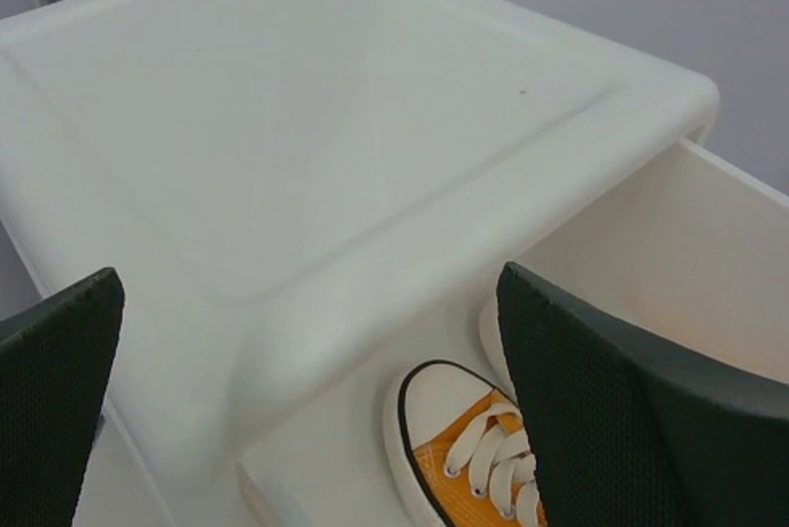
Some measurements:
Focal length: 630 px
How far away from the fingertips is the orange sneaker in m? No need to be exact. 0.24 m.
